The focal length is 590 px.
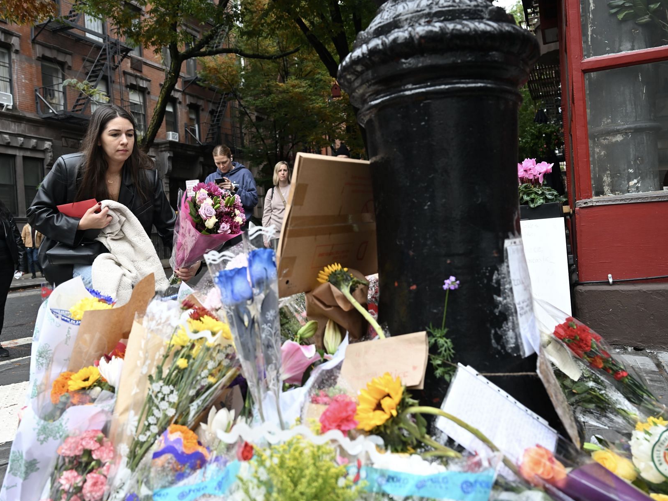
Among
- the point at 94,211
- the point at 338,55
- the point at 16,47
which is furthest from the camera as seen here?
the point at 16,47

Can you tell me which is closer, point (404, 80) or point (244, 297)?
point (244, 297)

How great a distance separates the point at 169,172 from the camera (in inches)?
1050

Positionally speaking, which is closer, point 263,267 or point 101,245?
point 263,267

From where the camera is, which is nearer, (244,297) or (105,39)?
(244,297)

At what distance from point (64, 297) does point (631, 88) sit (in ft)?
16.4

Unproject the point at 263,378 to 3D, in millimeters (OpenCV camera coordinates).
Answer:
(-176, 322, 1478)

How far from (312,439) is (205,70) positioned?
2449 centimetres

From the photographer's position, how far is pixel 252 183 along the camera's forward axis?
24.4 feet

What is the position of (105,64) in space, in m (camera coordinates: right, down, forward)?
(-9.05, -7.38, 23.23)

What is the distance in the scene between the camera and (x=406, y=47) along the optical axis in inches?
65.5

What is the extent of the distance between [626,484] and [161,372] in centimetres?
122

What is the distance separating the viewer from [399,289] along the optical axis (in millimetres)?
1852

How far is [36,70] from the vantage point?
2088cm

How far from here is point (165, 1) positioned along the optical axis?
11410 mm

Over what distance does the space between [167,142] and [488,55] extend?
25954mm

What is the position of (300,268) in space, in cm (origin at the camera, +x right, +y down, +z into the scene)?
(-11, 6, 196)

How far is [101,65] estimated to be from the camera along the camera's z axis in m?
23.5

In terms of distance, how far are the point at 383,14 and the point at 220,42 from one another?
59.6 ft

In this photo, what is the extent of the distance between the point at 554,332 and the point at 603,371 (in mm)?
214

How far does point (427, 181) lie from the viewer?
5.78 ft

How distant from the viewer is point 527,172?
19.6 ft

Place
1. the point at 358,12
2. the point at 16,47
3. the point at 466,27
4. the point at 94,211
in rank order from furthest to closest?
the point at 16,47 → the point at 358,12 → the point at 94,211 → the point at 466,27
